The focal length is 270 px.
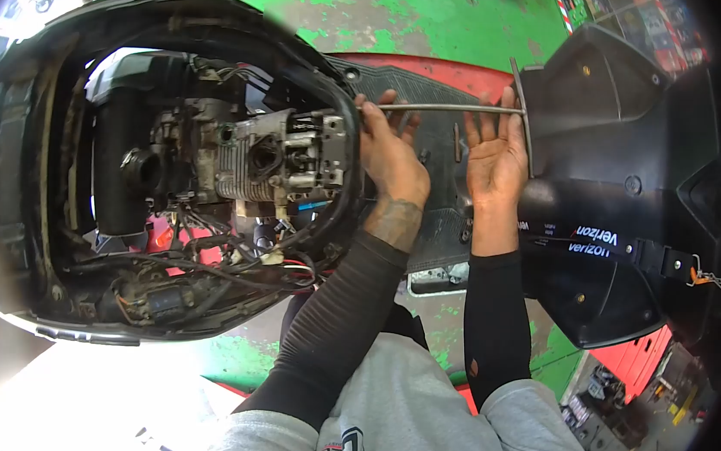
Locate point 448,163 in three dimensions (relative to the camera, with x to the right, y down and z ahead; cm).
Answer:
(18.0, -12.6, 50.7)

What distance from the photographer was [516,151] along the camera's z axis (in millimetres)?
278

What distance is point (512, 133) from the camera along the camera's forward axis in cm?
28.3

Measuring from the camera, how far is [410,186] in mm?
291

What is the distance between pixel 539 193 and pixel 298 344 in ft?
1.313

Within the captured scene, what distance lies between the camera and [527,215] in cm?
39.0

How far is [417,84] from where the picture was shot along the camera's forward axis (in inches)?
18.48

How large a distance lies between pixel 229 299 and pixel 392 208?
0.223 metres

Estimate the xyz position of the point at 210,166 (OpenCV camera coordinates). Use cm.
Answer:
(-23.3, -9.3, 36.0)

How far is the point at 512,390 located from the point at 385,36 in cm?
145.3

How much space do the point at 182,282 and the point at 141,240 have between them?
817 mm

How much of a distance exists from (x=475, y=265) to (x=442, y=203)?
0.215 metres

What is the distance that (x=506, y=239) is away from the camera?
0.296 metres

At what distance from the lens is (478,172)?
314mm

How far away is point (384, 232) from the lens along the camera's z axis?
294mm

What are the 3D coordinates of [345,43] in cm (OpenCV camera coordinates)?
(-6.1, -91.6, 110.4)

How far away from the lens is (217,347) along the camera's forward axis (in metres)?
1.376
